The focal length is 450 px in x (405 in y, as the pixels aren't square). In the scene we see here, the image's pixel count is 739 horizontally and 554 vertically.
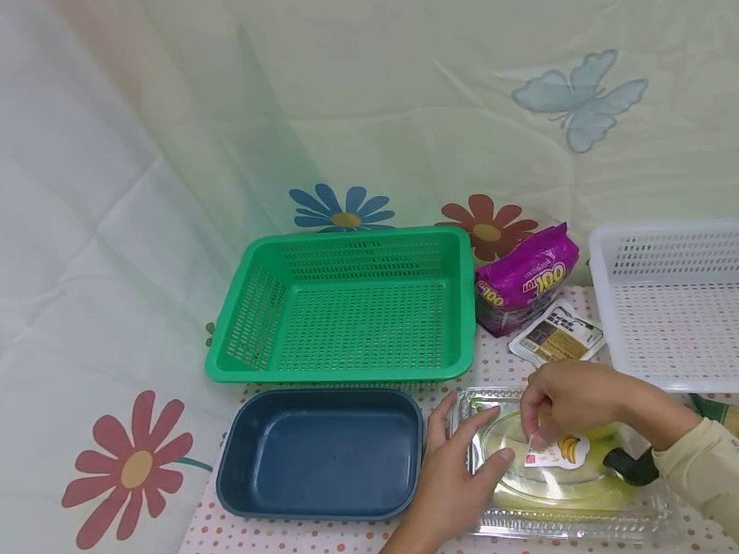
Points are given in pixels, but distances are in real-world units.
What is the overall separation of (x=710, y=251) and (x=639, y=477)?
399 millimetres

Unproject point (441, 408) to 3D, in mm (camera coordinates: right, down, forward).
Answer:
(83, 169, 503)

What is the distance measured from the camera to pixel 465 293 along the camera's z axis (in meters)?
0.573

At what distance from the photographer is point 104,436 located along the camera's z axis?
19.15 inches

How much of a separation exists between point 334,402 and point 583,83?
51.1cm

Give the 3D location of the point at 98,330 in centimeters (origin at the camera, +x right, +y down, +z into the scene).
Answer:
(-26.4, 5.9, 47.4)

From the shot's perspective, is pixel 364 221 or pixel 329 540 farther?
pixel 364 221

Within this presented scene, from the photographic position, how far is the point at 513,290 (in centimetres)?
53.4

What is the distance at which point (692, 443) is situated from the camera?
31.3 centimetres

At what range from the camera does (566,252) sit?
544 mm

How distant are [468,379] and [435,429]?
0.481ft

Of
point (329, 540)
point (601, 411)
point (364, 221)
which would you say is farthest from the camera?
point (364, 221)

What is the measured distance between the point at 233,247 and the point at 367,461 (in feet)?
1.302

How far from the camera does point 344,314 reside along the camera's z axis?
0.737 m

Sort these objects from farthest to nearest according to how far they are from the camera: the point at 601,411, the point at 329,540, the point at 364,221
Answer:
the point at 364,221 > the point at 329,540 > the point at 601,411

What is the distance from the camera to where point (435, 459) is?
443 mm

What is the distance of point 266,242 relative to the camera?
2.445 ft

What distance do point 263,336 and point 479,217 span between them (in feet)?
1.272

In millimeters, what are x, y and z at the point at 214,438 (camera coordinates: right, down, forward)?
(-211, 248, 633)

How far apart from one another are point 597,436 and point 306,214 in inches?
20.45

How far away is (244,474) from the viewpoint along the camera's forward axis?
1.881 feet

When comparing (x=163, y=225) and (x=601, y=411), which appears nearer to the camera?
(x=601, y=411)
